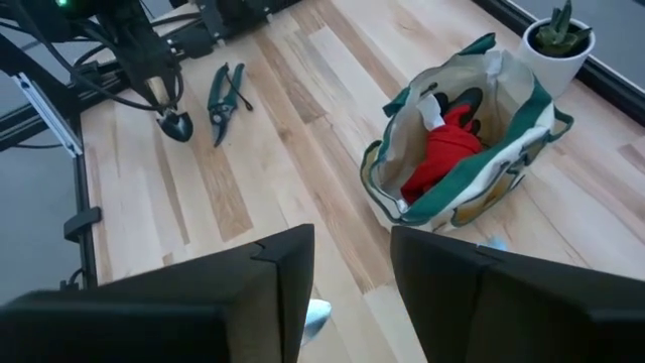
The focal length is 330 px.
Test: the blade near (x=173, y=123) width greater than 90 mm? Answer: Nope
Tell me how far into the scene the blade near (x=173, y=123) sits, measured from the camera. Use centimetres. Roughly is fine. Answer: About 47 cm
